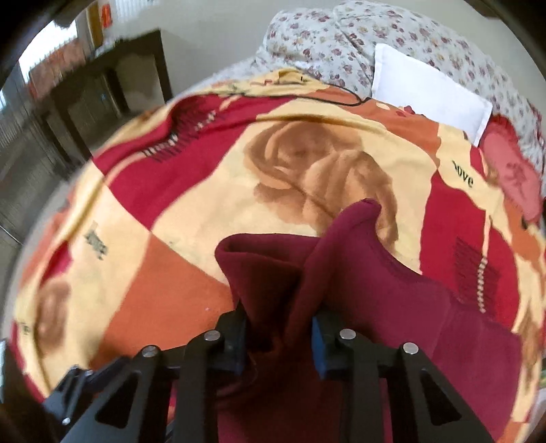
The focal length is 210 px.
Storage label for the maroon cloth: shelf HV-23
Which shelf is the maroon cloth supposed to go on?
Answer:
It should go on shelf HV-23.
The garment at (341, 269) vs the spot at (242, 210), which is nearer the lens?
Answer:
The garment at (341, 269)
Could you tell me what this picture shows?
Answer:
A black gripper is touching a bunched-up maroon cloth that lies on a colourful patterned cover in red, orange and cream.
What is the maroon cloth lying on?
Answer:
It is lying on a patterned cover in red, orange and cream.
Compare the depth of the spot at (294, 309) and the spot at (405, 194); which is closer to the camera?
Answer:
The spot at (294, 309)
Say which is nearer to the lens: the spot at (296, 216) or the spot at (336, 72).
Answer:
The spot at (296, 216)
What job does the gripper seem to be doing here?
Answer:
Handling or folding a maroon cloth
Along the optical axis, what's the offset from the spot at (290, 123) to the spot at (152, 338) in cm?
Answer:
-7.0 centimetres
